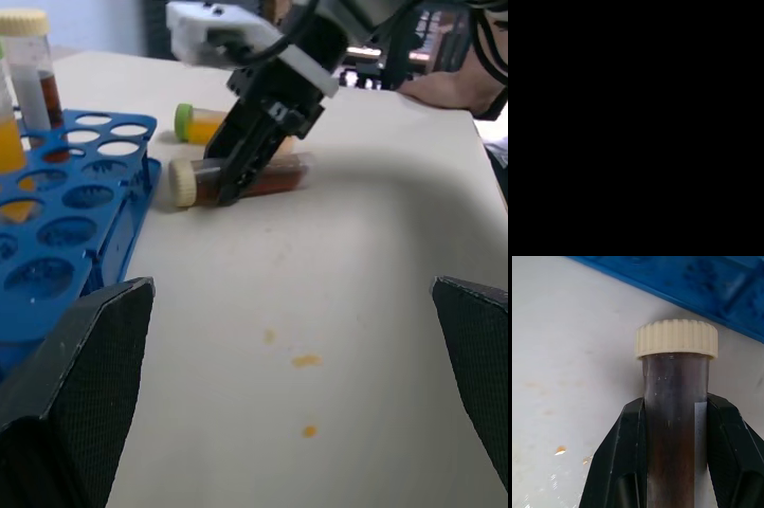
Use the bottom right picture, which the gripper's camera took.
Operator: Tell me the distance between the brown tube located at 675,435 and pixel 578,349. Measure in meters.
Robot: 0.066 meters
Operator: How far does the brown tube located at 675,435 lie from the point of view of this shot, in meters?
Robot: 0.077 meters
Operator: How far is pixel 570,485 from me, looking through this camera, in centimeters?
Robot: 10.8 centimeters
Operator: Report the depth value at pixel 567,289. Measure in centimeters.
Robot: 11.5 centimeters
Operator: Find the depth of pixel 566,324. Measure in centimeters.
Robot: 11.3 centimeters
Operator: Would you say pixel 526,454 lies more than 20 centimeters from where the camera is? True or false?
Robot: False
